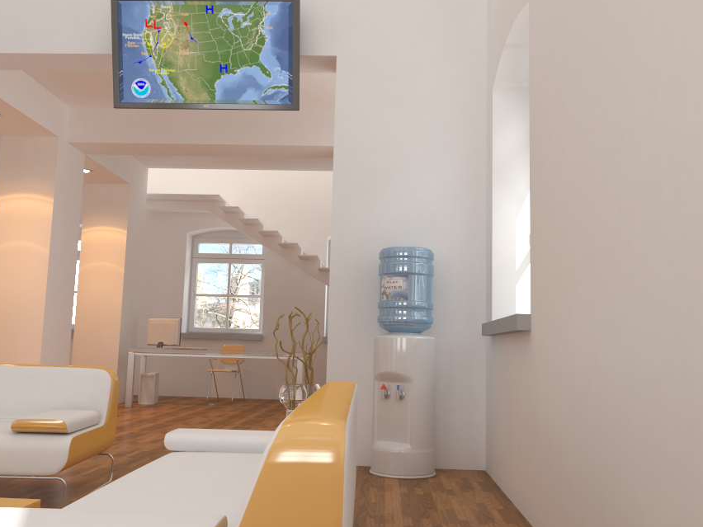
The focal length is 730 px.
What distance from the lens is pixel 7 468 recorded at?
3464mm

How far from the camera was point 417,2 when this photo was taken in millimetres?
5503

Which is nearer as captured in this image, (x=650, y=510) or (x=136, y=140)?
(x=650, y=510)

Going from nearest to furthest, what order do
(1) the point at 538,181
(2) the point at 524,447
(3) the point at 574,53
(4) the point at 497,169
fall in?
(3) the point at 574,53, (1) the point at 538,181, (2) the point at 524,447, (4) the point at 497,169

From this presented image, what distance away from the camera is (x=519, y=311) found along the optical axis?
16.0 ft

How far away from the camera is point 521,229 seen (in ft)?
16.3

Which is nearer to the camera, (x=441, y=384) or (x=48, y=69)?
(x=441, y=384)

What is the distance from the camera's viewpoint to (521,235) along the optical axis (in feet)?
16.2

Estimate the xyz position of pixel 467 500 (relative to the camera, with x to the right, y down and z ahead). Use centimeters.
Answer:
(63, 130, 403)

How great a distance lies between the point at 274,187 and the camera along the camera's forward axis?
1195 centimetres

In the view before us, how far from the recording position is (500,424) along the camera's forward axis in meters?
4.45

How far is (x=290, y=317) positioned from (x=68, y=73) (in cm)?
366

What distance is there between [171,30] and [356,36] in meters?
1.37

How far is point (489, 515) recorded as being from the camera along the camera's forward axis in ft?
12.0

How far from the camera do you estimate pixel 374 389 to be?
16.0 feet

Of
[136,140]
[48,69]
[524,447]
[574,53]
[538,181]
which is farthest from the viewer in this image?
[136,140]

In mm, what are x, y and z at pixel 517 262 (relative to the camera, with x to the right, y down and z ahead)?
(1120, -6, 4929)

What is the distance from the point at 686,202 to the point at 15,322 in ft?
24.1

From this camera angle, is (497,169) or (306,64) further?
(306,64)

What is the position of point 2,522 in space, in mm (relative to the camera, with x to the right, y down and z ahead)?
(-719, 535, 1517)

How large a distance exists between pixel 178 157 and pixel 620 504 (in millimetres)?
8845

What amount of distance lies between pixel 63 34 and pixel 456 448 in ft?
14.0

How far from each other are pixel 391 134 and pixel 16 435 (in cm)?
320
